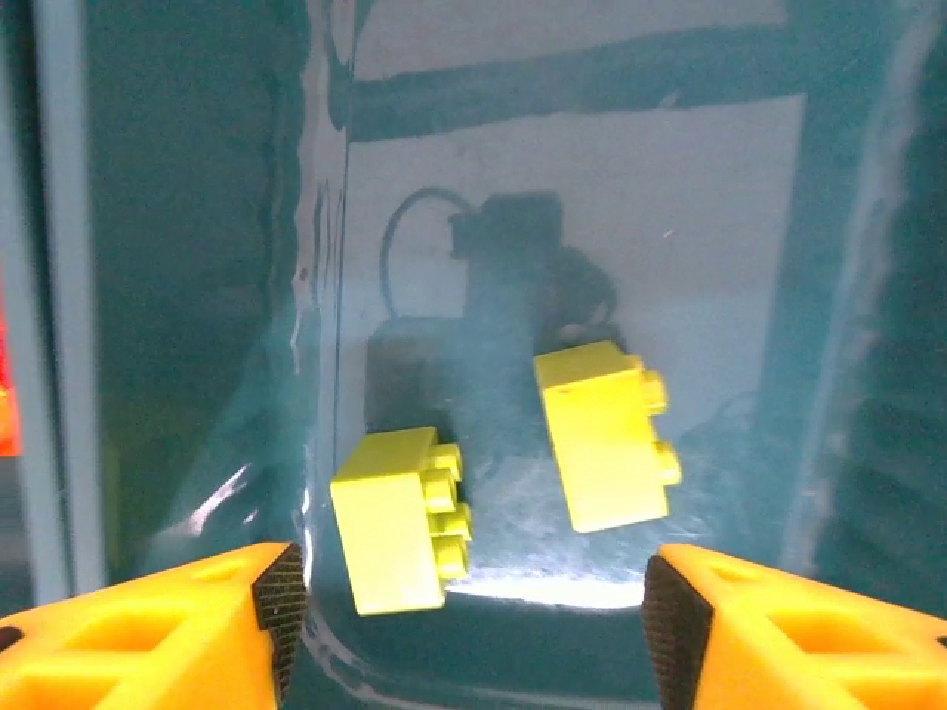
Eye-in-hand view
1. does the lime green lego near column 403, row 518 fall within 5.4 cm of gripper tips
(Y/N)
Y
